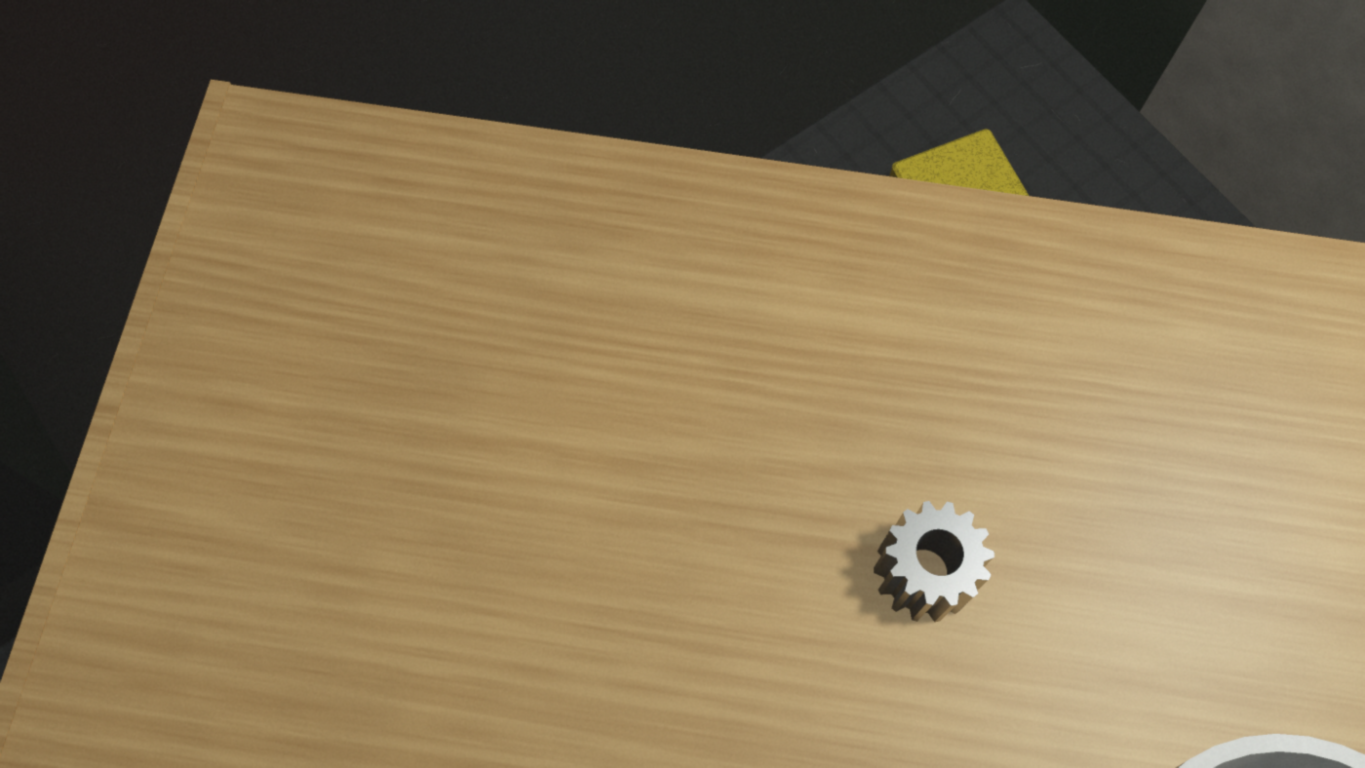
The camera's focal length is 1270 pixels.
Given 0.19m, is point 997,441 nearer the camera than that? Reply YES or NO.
NO
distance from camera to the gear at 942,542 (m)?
0.329m
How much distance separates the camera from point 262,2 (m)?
1.797m
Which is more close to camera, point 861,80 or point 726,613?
Point 726,613
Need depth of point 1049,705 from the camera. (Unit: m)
0.326m
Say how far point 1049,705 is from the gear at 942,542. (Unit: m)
0.049m
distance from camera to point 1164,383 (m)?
0.358m
